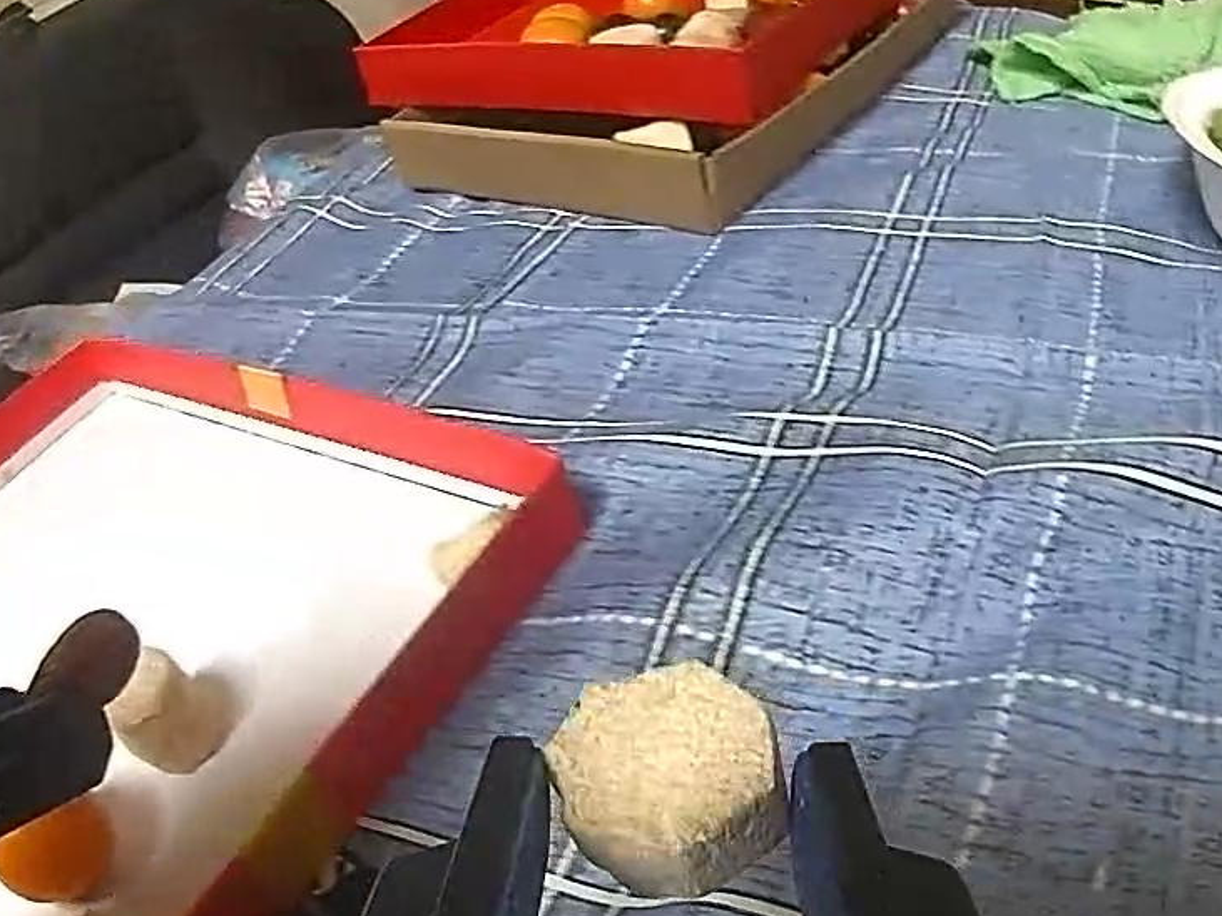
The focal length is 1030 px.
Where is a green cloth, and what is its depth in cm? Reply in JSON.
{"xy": [1110, 50], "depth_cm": 46.3}
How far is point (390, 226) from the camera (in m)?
0.489
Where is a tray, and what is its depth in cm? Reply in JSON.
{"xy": [412, 447], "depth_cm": 31.7}
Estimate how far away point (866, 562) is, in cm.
26.6
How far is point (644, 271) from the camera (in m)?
0.408
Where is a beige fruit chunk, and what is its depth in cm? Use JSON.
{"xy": [664, 798], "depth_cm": 11.8}
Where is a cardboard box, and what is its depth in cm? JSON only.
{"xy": [614, 169], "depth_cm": 43.0}
